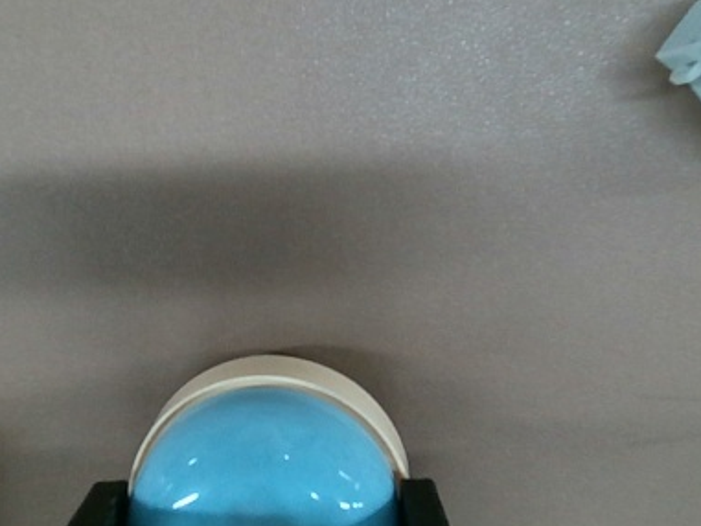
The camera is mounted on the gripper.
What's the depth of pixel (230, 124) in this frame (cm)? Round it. Roughly 16 cm.
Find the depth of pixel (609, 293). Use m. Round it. Maybe 0.17 m.
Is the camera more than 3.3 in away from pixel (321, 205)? yes
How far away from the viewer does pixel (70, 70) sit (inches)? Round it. Somewhere near 6 in.
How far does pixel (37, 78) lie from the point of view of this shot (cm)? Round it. Roughly 16 cm from the viewpoint.
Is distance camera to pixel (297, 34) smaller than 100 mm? no
